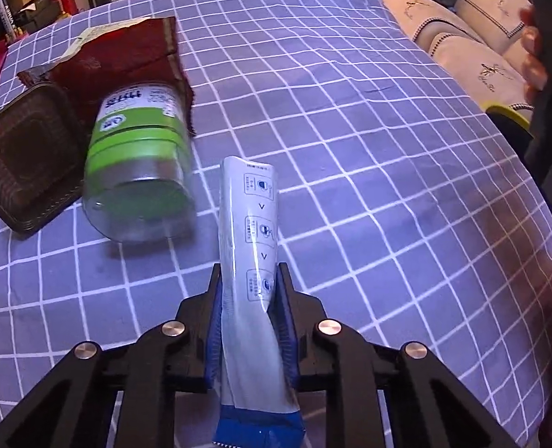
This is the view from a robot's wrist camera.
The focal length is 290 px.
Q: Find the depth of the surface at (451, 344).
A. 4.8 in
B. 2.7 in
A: A
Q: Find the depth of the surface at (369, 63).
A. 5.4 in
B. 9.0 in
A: B
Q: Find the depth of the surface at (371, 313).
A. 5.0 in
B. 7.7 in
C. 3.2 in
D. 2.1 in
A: A
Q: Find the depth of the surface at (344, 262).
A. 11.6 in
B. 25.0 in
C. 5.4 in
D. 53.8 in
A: C
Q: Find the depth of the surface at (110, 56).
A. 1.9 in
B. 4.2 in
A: B
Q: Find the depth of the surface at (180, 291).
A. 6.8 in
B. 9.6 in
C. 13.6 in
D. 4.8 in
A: D
